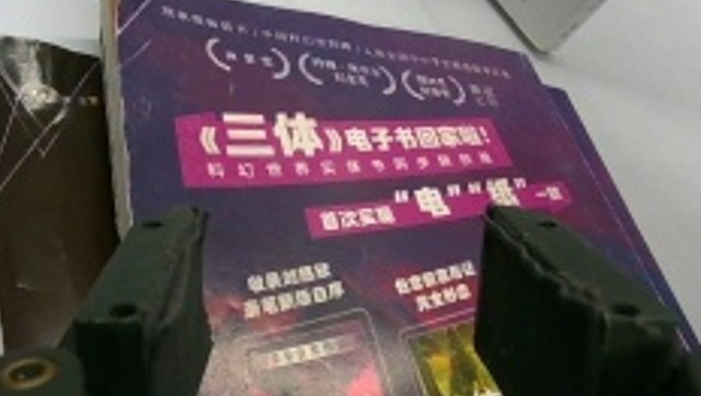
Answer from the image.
Input: The purple cover @ (361, 149) to the dark book @ (34, 194), how far?
Output: Approximately 10.2 centimeters.
Input: I need to know: is the dark book @ (34, 194) nearer the camera than the purple cover @ (361, 149) is?
Output: Yes.
Input: What's the distance from my viewpoint to the spot at pixel (246, 182)?
Output: Approximately 18.7 centimeters.
